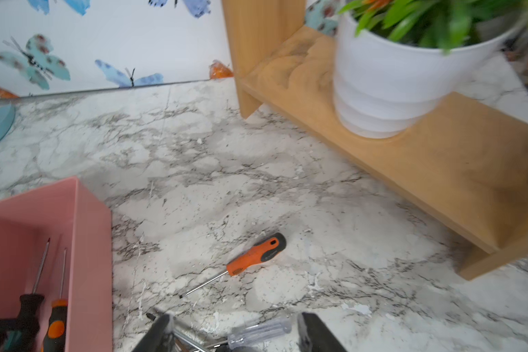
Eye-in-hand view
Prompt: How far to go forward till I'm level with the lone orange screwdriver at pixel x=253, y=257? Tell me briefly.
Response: Roughly 167 mm.

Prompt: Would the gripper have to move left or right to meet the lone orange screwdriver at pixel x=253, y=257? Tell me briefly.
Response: It's right for the lone orange screwdriver at pixel x=253, y=257.

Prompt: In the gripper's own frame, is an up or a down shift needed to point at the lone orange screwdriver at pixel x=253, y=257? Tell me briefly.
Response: Move down.

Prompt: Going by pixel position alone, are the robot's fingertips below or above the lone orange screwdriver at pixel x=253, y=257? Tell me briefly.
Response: In the camera image, the robot's fingertips are below the lone orange screwdriver at pixel x=253, y=257.

